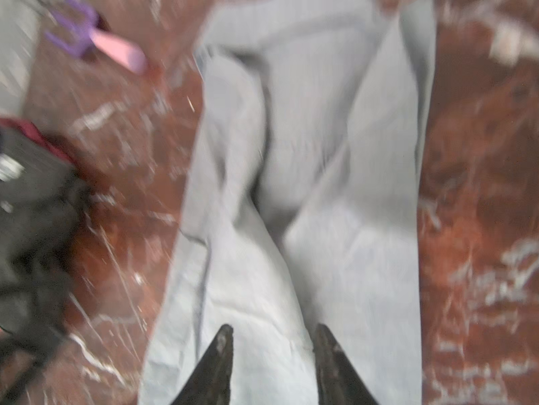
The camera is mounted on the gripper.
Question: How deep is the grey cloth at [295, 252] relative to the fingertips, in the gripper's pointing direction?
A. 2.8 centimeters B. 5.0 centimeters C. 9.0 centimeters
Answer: C

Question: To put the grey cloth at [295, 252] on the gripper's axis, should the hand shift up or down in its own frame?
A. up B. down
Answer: B

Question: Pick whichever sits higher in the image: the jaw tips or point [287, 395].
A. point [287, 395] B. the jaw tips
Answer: B

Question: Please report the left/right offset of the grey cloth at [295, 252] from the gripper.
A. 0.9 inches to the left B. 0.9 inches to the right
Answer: B

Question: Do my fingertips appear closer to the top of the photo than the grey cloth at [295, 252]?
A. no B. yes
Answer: A

